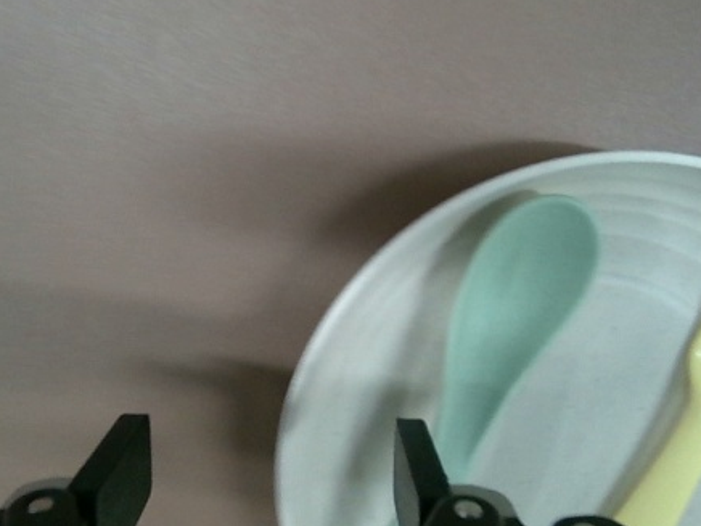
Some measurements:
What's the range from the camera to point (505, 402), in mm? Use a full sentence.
The distance from the camera to point (505, 402) is 205 millimeters.
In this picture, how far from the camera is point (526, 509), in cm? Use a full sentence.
The camera sees point (526, 509) at a depth of 22.1 centimeters.
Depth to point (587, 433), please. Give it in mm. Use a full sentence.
The camera is separated from point (587, 433) by 216 millimeters.
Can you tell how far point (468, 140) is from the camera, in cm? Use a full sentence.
In camera coordinates, point (468, 140) has a depth of 19.3 centimeters.
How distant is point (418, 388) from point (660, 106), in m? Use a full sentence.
The distance of point (660, 106) from point (418, 388) is about 0.116 meters.
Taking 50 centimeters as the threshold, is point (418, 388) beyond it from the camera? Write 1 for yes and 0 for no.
0
